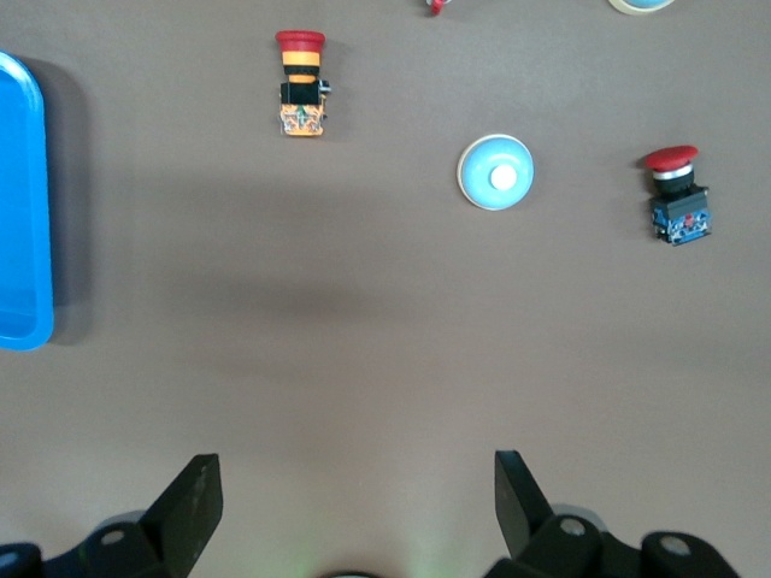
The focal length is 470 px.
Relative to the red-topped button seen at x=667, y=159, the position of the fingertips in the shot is lower.
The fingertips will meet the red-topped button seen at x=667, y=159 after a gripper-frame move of 0.239 m right, 0.141 m up and 0.225 m forward.
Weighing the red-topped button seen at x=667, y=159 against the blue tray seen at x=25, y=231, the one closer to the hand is the red-topped button.
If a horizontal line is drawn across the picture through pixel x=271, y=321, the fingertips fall below it.
